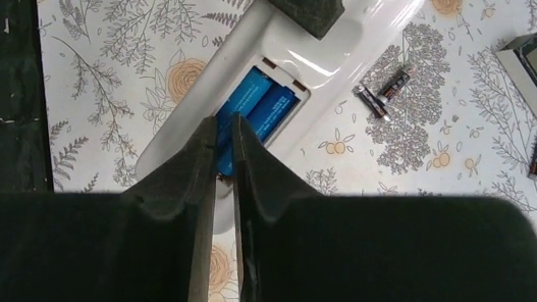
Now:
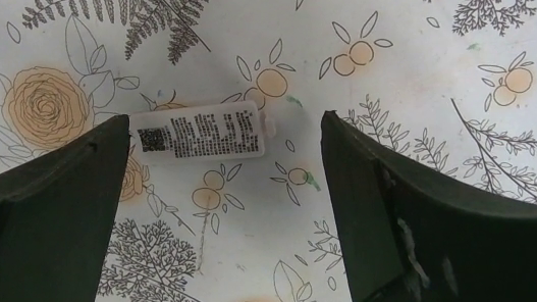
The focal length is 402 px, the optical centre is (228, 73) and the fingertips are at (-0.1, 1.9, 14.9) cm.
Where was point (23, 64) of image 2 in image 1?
[197, 57]
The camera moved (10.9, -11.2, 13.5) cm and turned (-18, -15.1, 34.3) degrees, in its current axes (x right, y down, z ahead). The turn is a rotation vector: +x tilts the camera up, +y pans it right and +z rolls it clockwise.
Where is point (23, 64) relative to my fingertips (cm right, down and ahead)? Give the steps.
Same point in image 1: (197, 57)
Lens distortion: small
With the camera's turn undone = (197, 57) rotated by (18, 15.1, -34.3) degrees = (256, -79)
Disparity in x = 256 - 23 = 233 px
Pixels from centre = 256 - 228 = 28 px
Depth = (focal length × move right - pixels from centre × move ahead) / disparity = (402 × 10.9 - 28 × 13.5) / 233 = (4381.8 - 378) / 233 = 4003.8 / 233 = 17.2 cm
Right of the camera = (x - centre x) × depth / focal length = (23 - 228) × 17.2 / 402 = -8.8 cm
Down from the camera = (y - centre y) × depth / focal length = (64 - 73) × 17.2 / 402 = -0.4 cm
Offset = (right, down, depth) - fingertips = (-8.8, -0.4, 17.2) - (-0.1, 1.9, 14.9) = (-8.7, -2.3, 2.3) cm
Between the fingers? no
